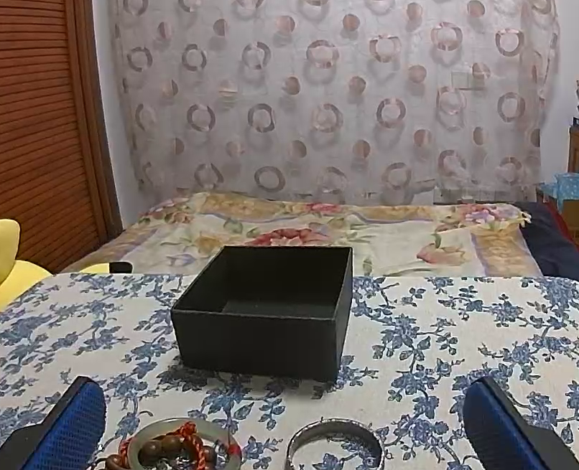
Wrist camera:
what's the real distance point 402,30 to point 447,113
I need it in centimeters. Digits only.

46.3

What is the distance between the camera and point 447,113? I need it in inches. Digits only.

79.7

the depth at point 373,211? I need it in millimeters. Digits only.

1515

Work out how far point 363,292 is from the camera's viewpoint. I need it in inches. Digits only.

17.4

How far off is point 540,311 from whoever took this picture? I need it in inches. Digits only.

14.7

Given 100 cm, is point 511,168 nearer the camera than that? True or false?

false

